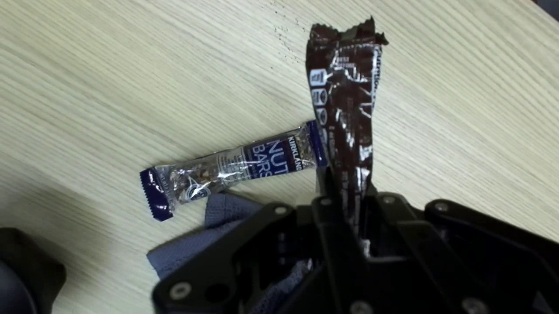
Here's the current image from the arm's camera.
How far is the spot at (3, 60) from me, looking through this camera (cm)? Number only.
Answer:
26.0
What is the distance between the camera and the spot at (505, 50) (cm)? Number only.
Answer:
29.1
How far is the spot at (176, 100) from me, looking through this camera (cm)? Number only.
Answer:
27.5
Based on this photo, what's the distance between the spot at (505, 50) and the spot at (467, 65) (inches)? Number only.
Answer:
1.4
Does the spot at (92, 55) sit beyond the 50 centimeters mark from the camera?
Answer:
No.
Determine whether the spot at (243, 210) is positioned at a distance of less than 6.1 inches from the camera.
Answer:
No.
